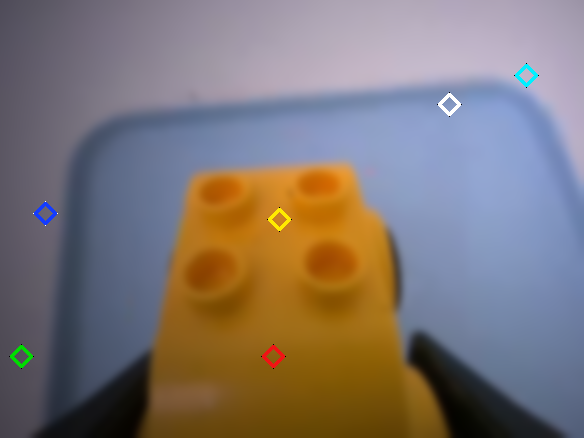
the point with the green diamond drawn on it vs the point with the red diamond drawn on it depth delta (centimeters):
12.2
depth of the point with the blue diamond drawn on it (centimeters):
19.7
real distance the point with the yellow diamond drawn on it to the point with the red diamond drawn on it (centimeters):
2.6
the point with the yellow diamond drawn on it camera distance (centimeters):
6.8
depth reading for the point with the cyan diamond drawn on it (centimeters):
22.9
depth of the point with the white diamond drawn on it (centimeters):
21.5
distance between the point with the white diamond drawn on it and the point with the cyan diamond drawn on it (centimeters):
6.3
